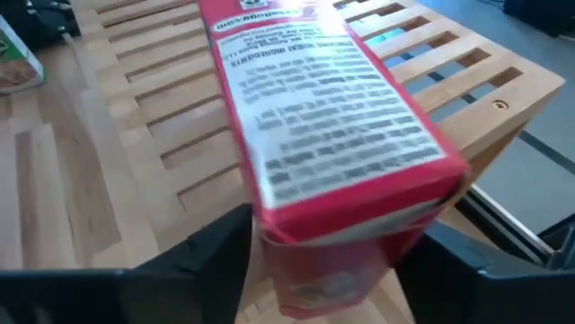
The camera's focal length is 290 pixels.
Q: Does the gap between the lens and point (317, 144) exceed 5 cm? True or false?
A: true
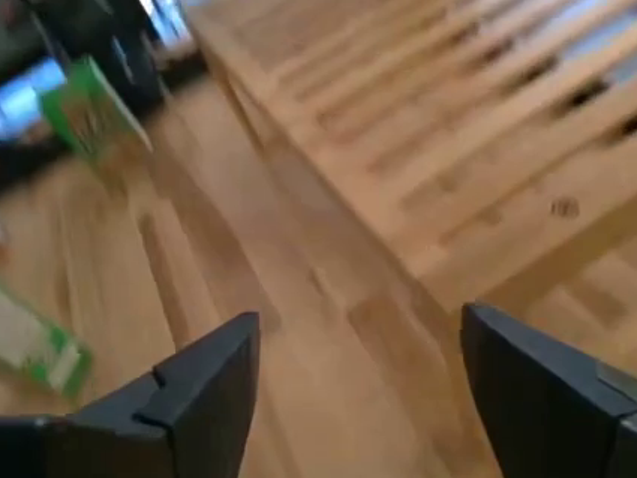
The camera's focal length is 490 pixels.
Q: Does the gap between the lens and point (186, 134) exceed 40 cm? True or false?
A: true
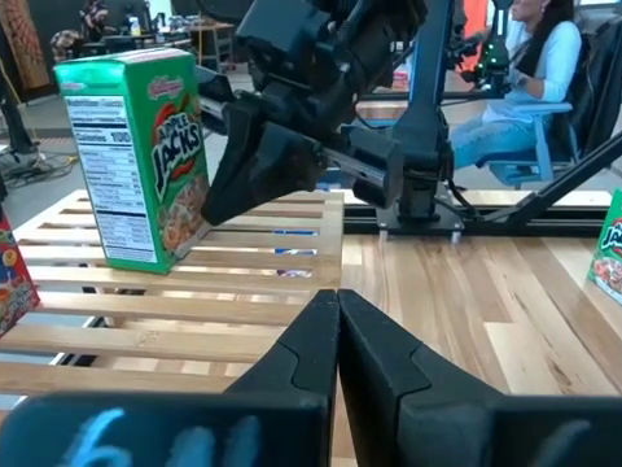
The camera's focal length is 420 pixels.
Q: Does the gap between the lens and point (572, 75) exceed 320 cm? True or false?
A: false
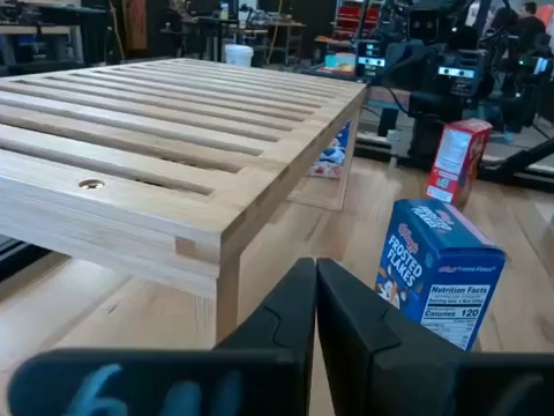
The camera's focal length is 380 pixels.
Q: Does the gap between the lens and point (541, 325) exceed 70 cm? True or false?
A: false
